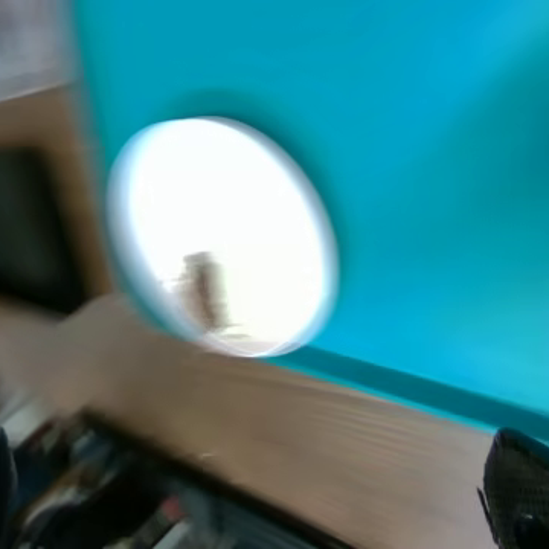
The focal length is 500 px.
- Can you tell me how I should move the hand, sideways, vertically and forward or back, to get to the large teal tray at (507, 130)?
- Right by 127mm, up by 34mm, forward by 180mm
